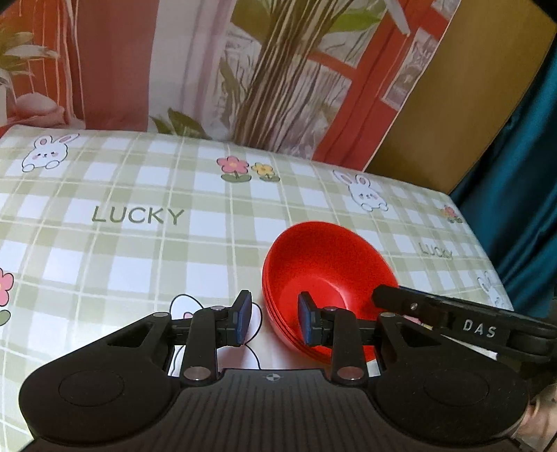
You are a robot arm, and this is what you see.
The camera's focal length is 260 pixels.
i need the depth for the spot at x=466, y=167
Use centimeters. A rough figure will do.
Approx. 48 centimeters
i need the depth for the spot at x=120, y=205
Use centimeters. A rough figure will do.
Approx. 22 centimeters
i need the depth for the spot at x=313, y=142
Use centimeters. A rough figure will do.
Approx. 40 centimeters
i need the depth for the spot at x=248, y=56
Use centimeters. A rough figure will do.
Approx. 27 centimeters
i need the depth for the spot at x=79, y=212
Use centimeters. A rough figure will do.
Approx. 19 centimeters
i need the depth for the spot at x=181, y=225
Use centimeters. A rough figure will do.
Approx. 23 centimeters
